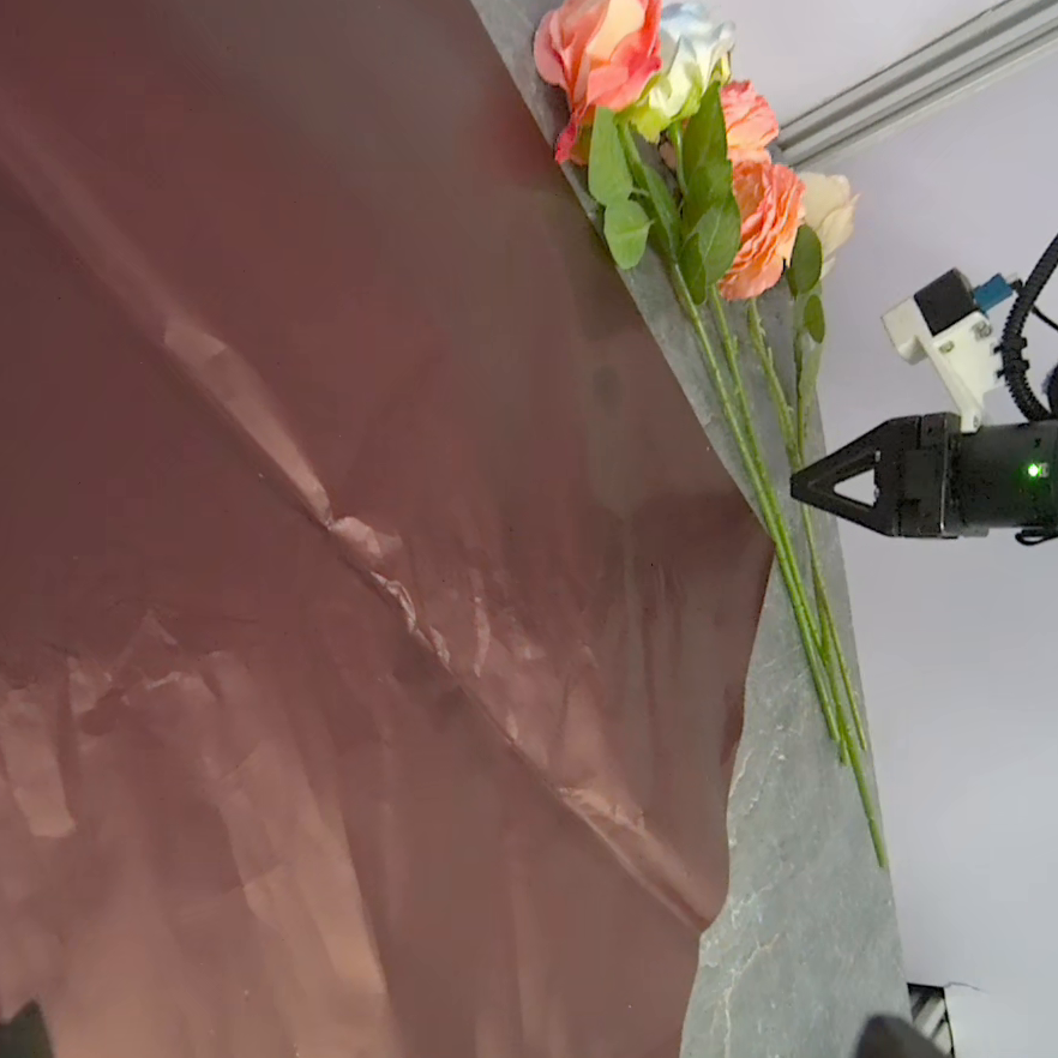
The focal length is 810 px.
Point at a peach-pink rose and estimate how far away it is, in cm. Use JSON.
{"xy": [601, 35], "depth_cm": 40.5}
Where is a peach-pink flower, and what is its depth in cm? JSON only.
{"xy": [753, 125], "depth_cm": 49.8}
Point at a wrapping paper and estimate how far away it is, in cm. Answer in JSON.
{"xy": [10, 524], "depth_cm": 20.9}
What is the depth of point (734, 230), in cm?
48.3
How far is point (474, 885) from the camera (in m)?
0.312
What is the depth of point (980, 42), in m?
0.644
